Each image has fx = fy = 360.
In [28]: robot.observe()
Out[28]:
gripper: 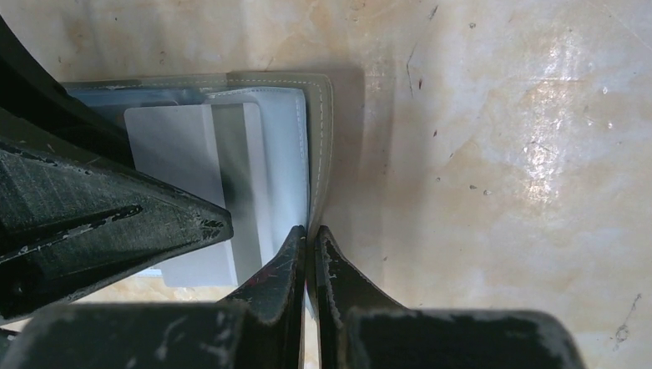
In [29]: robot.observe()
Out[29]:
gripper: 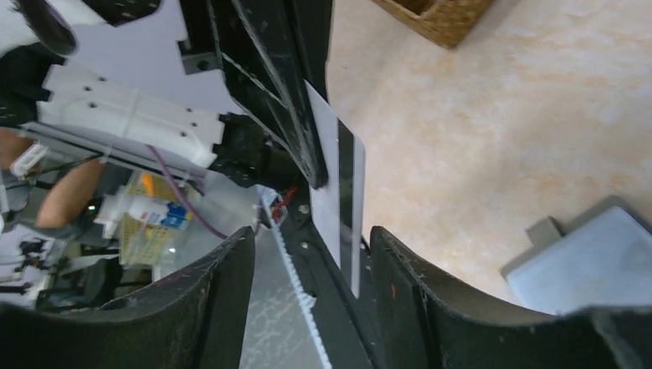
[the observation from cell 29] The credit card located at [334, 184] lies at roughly 15.3 cm from the camera.
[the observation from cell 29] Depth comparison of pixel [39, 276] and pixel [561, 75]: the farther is pixel [39, 276].
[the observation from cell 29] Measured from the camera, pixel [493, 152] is 34.9 cm away.
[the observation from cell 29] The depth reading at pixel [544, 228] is 28.8 cm.
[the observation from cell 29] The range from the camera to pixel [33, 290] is 246.7 cm.
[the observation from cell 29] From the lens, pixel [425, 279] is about 8.4 cm away.
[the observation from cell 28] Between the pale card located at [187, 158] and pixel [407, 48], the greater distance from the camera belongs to the pale card located at [187, 158].
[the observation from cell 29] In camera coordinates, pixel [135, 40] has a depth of 66.6 cm.
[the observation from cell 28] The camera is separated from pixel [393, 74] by 13.0 cm.
